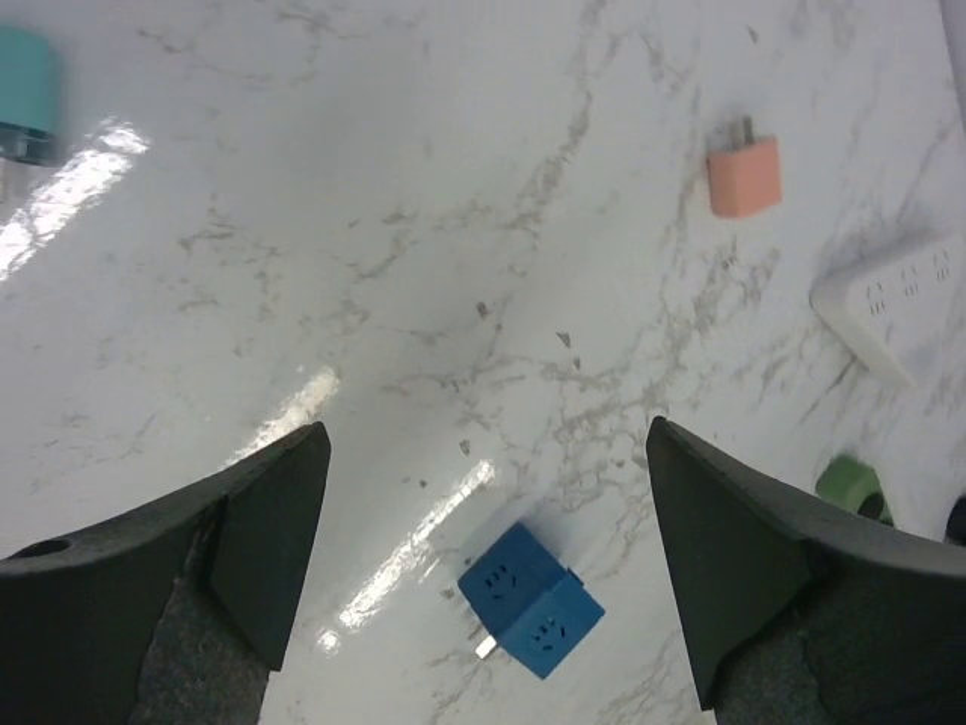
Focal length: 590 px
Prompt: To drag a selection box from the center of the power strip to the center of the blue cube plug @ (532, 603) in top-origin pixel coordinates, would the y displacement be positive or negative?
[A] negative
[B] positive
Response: [B] positive

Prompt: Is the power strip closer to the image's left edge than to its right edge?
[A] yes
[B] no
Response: [B] no

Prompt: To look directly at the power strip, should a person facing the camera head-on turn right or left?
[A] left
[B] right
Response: [A] left

